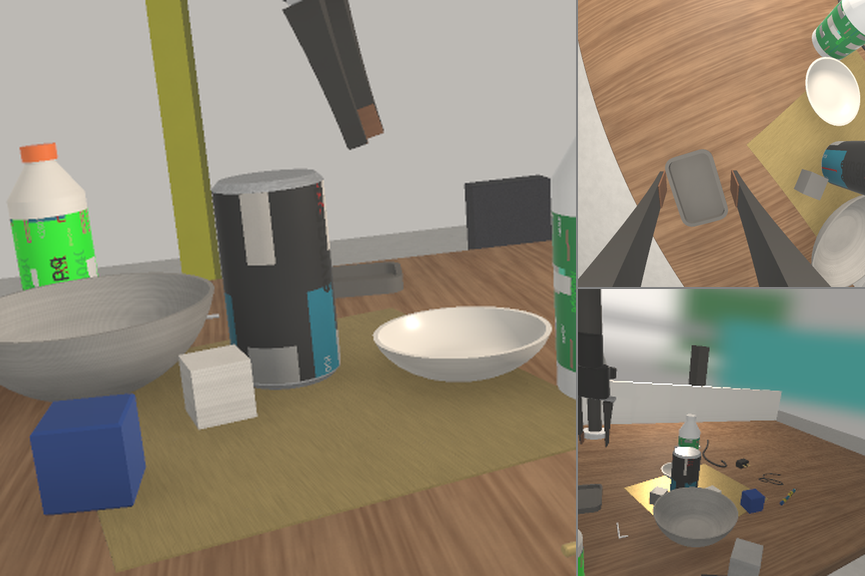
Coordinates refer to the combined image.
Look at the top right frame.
How far must the arm move sideways so the gripper is aligned with the bottle? Reply in plain English.
Seen from the wrist camera, the bottle is offset from the fingertips by 18.5 centimetres right.

Distance, please: fingertips to the block at x=811, y=184. Reply in plain English.
The separation between the fingertips and the block at x=811, y=184 measures 16.9 centimetres.

fingertips to the bowl at x=833, y=91, full move in tool frame pls
Reply in plain English.
To touch the bowl at x=833, y=91, the robot must shift its gripper 20.5 centimetres right, 7.6 centimetres up and 12.7 centimetres forward.

Is the separation between the can and the tool tip below 9 centimetres?
no

Along the approach direction, how far must the gripper still advance to reach the bottle? Reply in plain English.
The bottle lies ahead of the gripper tips, along the gripper axis, by 6.1 centimetres.

